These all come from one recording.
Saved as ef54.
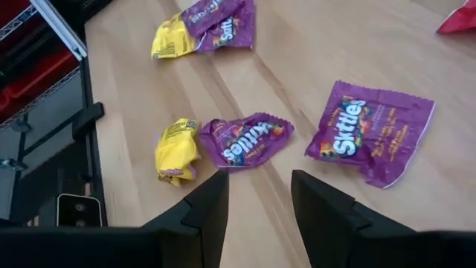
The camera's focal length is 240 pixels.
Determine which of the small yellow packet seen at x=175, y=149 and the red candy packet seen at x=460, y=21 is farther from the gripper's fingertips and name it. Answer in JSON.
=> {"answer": "red candy packet"}
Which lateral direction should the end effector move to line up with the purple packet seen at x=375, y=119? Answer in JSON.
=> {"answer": "right"}
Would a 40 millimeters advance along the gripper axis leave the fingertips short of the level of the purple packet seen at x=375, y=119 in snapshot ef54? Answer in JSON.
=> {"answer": true}
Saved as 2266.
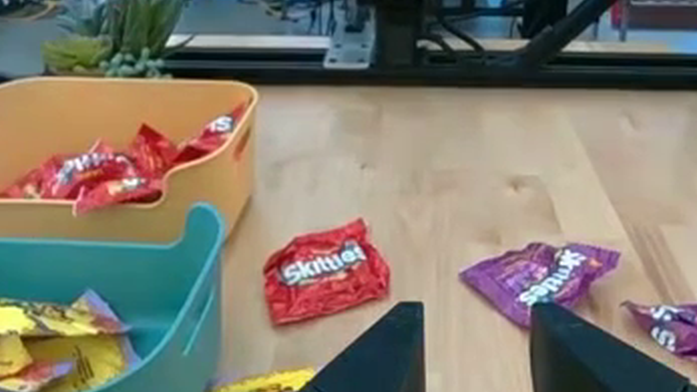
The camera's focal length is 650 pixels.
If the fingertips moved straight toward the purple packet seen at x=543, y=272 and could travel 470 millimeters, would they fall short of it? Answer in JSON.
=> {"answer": false}
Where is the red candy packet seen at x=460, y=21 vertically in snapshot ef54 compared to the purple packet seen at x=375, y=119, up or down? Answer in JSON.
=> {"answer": "up"}
